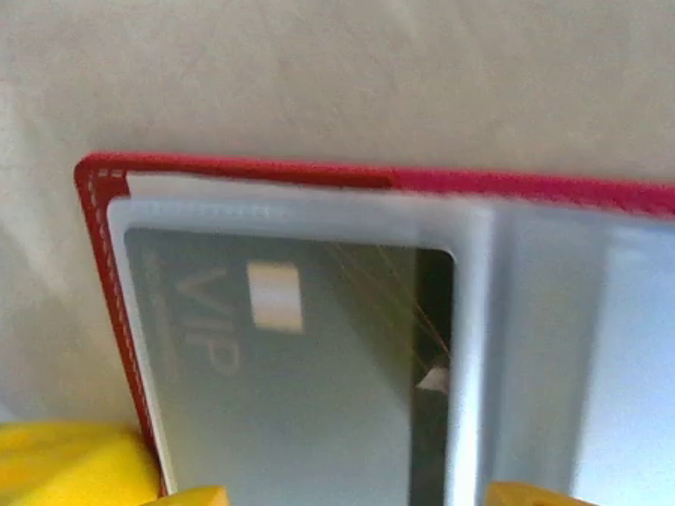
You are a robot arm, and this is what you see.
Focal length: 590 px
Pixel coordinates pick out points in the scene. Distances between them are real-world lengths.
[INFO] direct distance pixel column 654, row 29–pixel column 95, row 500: 0.12 meters.
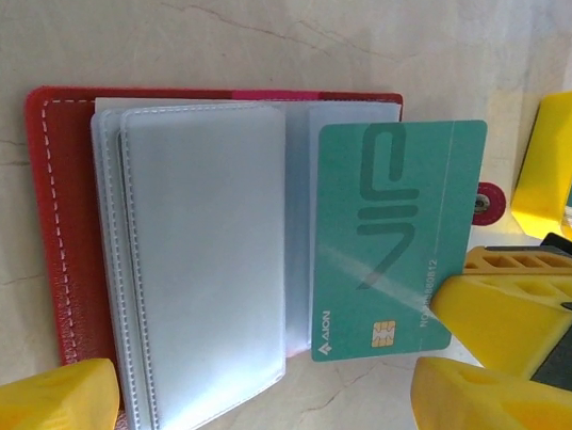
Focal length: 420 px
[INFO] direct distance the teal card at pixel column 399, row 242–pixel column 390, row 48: 0.10 meters.
